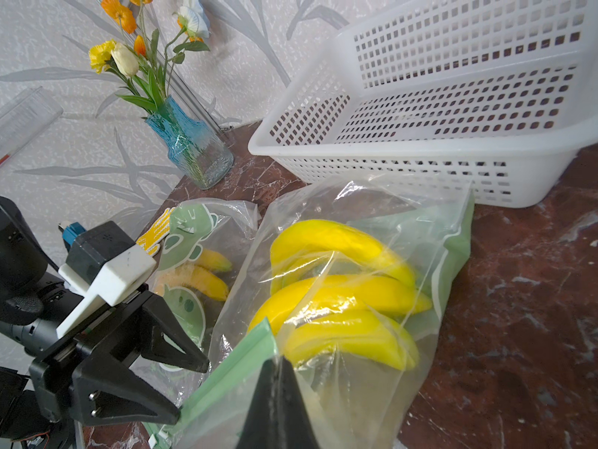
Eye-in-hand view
I want the one farther from the camera, point [475, 276] or point [67, 391]. -> Point [475, 276].
Point [227, 34]: how much farther than point [553, 38] (cm)? -> 29.0 centimetres.
Estimate the real-world distance between point [475, 276] and point [108, 95]. Measure in cm. -> 90.7 centimetres.
